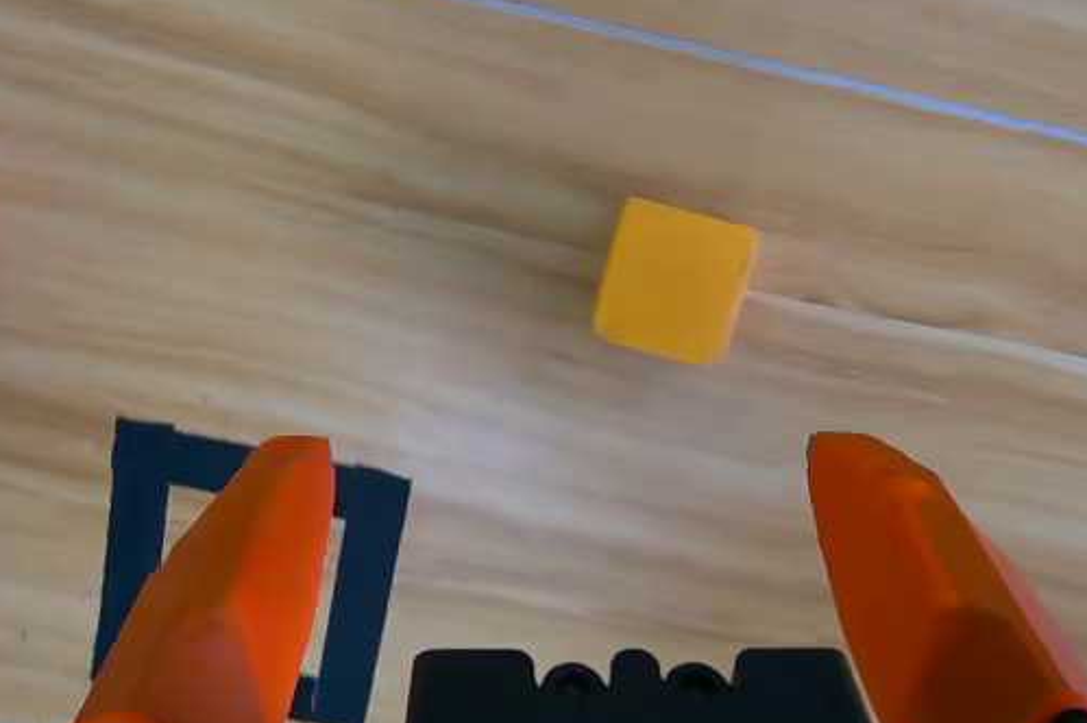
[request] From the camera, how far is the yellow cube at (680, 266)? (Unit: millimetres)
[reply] The depth is 234mm.
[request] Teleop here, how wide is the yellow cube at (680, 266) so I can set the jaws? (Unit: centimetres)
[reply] Somewhere near 3.7cm.
